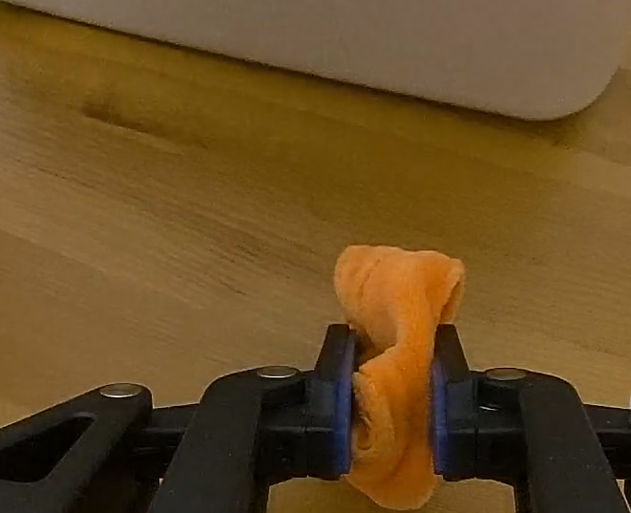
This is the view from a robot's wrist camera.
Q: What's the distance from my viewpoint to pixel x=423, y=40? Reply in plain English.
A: Around 8.1 inches.
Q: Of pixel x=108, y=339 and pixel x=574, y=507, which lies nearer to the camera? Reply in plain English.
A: Pixel x=574, y=507 sits closer.
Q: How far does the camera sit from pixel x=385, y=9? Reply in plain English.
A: Estimated at 7.7 inches.
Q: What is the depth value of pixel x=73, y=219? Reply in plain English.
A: It's 8.8 inches away.
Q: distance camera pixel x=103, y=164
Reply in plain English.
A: 9.2 inches, roughly.
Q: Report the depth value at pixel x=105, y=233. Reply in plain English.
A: About 8.7 inches from the camera.
